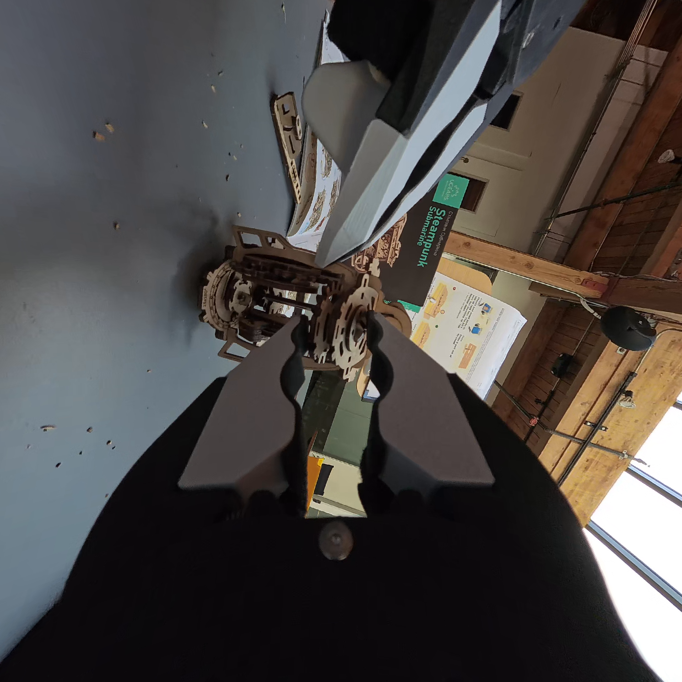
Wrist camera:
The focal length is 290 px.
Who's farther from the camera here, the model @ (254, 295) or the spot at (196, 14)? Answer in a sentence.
For the model @ (254, 295) versus the spot at (196, 14), the deeper object is the model @ (254, 295).
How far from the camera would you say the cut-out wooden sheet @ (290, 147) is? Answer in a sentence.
The distance from the camera to the cut-out wooden sheet @ (290, 147) is 19.5 cm.
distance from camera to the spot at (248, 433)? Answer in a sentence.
The depth of the spot at (248, 433) is 7.4 cm.
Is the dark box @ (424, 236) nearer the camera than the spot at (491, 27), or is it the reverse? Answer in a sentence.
Between the dark box @ (424, 236) and the spot at (491, 27), the one more in the foreground is the spot at (491, 27).
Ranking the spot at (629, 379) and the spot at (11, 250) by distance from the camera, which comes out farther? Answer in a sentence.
Depth comparison of the spot at (629, 379) and the spot at (11, 250): the farther is the spot at (629, 379).
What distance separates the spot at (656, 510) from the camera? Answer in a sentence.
The estimated depth of the spot at (656, 510) from the camera is 287.2 cm.
